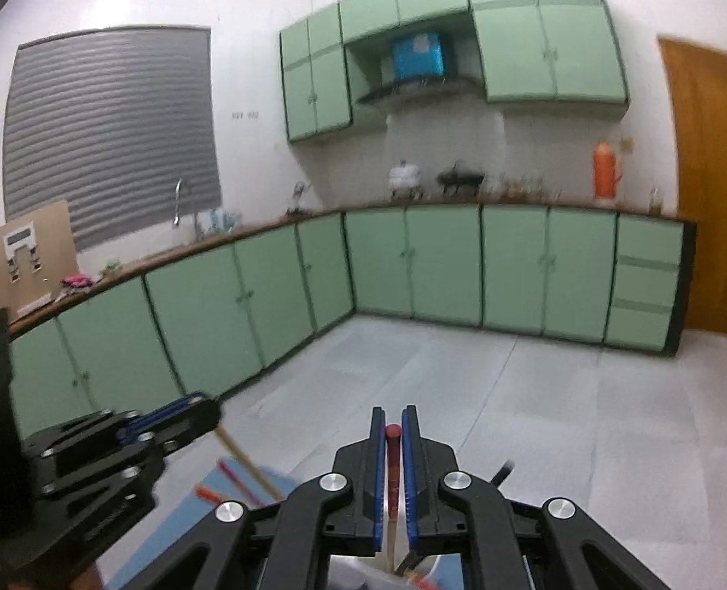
depth reading for the surface at (213,369) (m) ... 1.50
further back: the surface at (612,302) or the surface at (390,325) ... surface at (390,325)
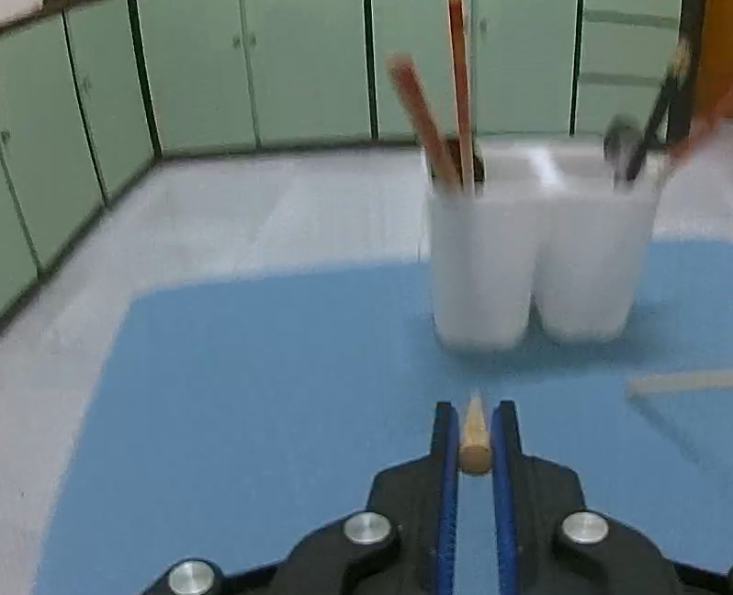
depth reading for the surface at (22,111) (m) ... 1.37
further back: the surface at (535,335) or the surface at (182,172) ... surface at (182,172)
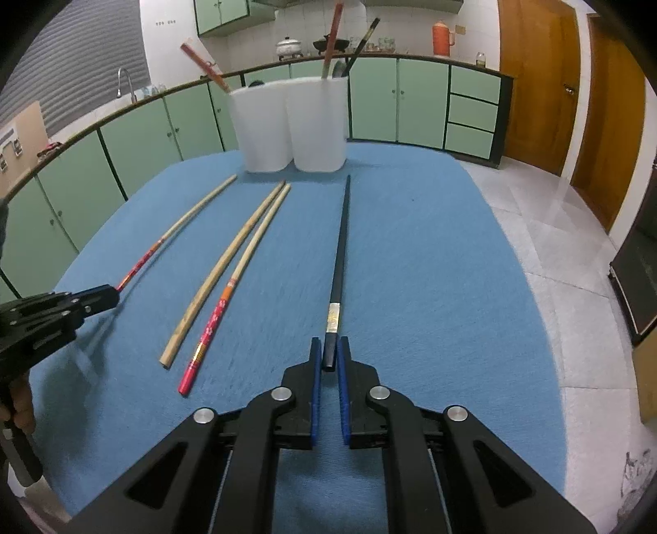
depth reading for the surface at (425,114) (m) ... 1.43
further back: the surface at (400,82) or the surface at (417,290) ... surface at (400,82)
